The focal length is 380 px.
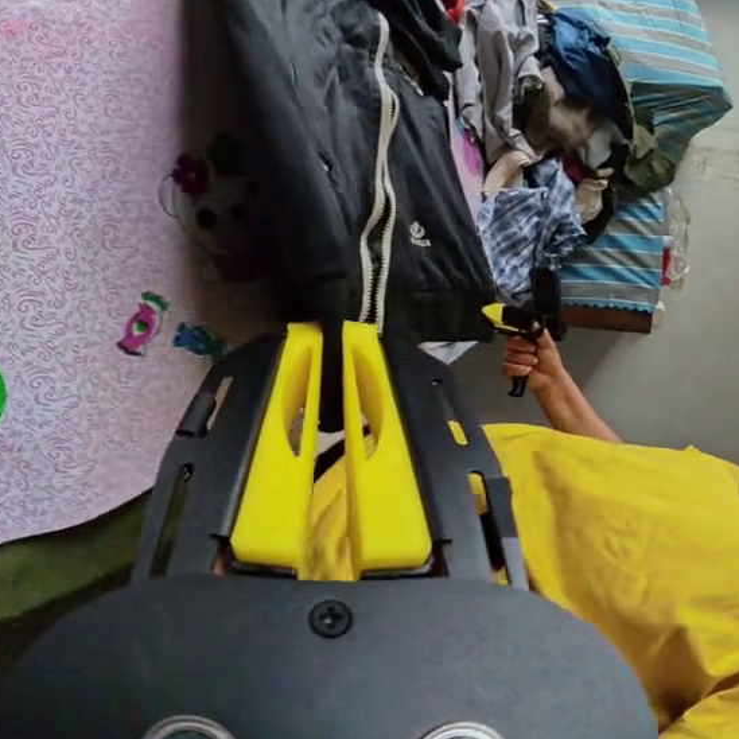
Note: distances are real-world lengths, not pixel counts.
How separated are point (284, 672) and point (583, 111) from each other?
1.60 metres

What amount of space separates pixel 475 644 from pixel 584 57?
1.58m

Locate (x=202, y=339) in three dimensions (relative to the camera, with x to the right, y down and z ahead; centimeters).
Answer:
(-13.4, -2.3, 28.5)

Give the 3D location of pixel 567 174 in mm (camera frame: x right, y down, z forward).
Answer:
(772, -710, 1222)

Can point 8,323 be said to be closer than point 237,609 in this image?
No

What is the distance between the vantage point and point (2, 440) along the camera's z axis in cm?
15.4

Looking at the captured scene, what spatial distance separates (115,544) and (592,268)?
216.0cm

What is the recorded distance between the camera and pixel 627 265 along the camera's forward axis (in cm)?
166.9

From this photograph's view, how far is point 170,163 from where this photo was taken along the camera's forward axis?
227 millimetres

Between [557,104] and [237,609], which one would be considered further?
[557,104]

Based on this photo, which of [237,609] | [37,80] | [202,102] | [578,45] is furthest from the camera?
[578,45]

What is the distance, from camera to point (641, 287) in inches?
65.45

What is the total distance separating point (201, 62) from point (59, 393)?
0.909 feet

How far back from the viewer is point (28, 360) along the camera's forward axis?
16.5 centimetres

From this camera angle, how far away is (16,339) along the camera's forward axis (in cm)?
15.7

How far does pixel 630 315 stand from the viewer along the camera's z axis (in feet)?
5.63

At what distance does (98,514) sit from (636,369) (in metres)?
2.53

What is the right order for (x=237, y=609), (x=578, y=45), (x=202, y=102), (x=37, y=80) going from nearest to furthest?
(x=237, y=609), (x=37, y=80), (x=202, y=102), (x=578, y=45)

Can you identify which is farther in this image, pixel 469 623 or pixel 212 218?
pixel 212 218

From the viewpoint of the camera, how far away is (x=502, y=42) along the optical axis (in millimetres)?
731

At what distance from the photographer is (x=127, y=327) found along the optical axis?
0.736ft

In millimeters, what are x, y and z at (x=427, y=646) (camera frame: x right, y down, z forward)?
(10, 42, 49)

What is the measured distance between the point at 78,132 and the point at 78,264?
8.8cm
